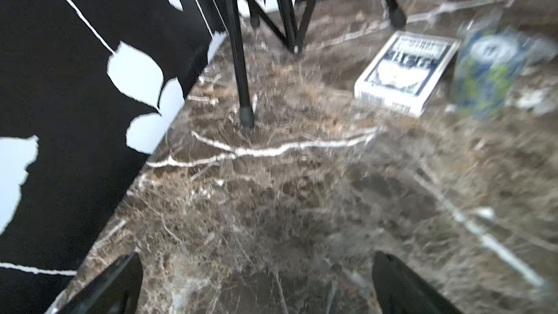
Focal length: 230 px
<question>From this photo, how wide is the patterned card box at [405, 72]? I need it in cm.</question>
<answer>About 7.2 centimetres, judging by the image.</answer>
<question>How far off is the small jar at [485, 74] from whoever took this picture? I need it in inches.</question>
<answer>Maybe 7.2 inches.</answer>
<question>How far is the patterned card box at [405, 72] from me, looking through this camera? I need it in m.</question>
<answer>0.240 metres, roughly.</answer>
